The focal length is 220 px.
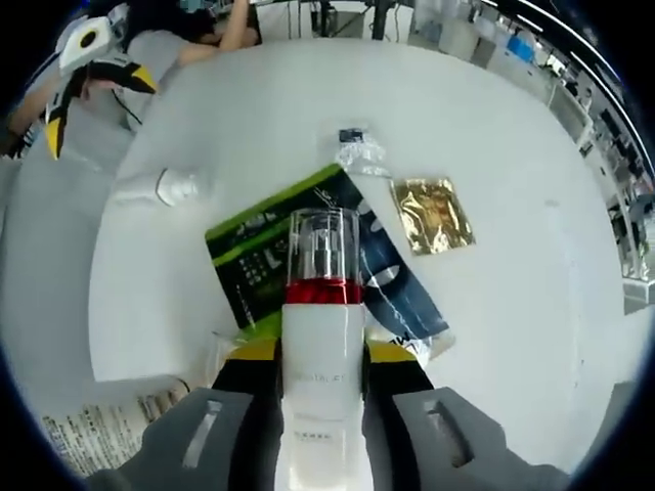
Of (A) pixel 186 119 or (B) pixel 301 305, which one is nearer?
(B) pixel 301 305

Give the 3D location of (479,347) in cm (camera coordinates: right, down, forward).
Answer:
(11.9, 7.8, 12.1)

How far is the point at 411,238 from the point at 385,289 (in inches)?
1.77

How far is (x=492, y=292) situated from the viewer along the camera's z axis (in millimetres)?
135

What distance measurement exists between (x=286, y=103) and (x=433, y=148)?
0.167 metres

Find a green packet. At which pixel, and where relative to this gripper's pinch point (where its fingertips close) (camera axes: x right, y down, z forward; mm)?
[251, 256], offset (-61, -49, 16)

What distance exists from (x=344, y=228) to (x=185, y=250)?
4.99 inches

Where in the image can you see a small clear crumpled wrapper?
(360, 157)

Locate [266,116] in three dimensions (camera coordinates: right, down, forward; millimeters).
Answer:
(-62, -140, 197)

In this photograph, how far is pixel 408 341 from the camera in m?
0.122

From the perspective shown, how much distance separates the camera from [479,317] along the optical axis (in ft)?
0.425

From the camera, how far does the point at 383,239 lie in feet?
0.468

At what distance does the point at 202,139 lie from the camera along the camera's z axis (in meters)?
0.188

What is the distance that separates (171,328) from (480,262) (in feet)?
0.819

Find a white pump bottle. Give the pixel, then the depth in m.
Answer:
(323,357), 0.084 m

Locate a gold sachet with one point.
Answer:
(434, 213)

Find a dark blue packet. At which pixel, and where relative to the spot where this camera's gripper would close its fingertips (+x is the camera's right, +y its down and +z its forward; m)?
[395, 281], offset (0.035, -0.032, 0.006)

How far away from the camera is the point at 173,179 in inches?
5.54

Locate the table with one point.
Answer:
(512, 154)

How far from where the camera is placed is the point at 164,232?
0.152 m

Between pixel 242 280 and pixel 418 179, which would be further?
pixel 418 179

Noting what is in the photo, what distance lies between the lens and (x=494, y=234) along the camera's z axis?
152 millimetres
